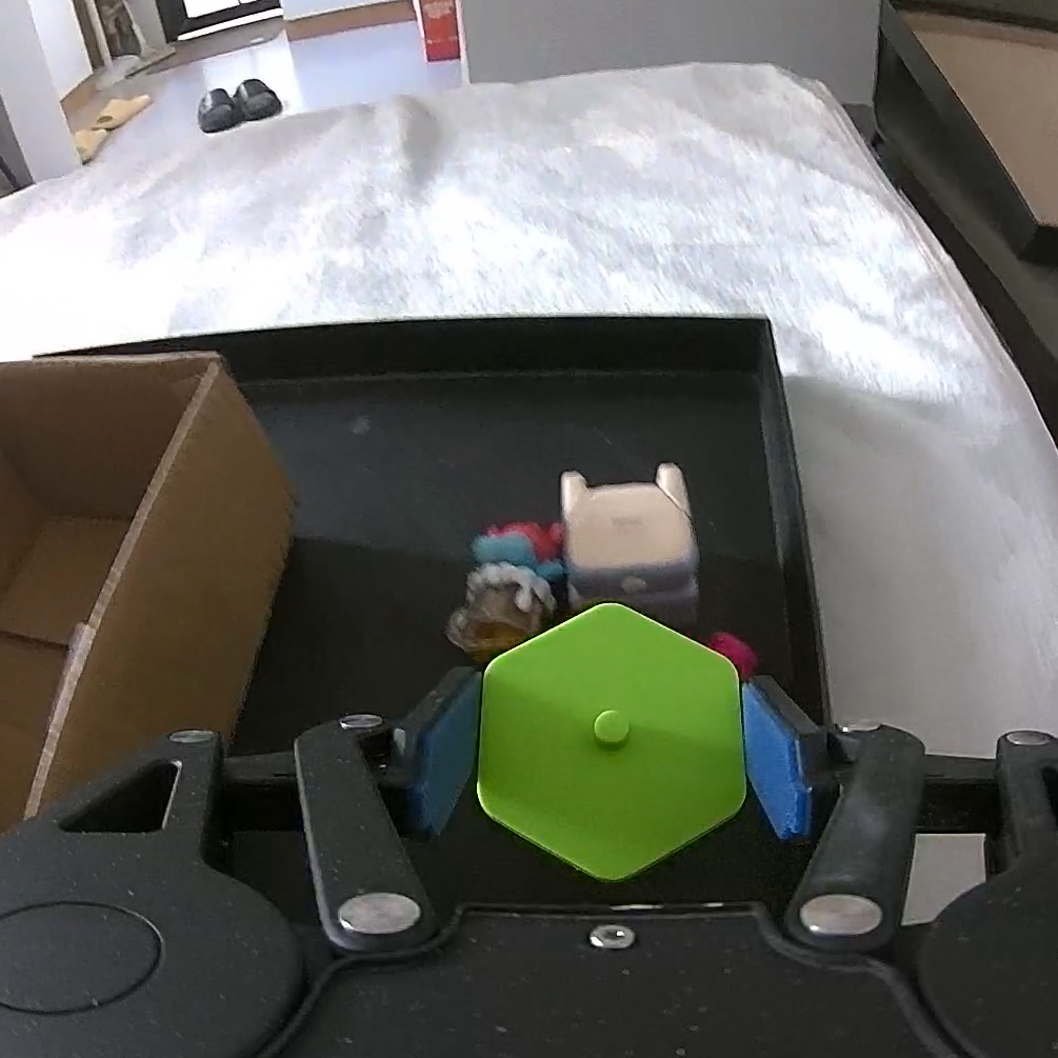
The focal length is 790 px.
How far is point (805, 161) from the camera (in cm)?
51.0
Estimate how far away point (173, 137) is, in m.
1.845
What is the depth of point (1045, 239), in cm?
44.3
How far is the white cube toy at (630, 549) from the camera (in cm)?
26.1
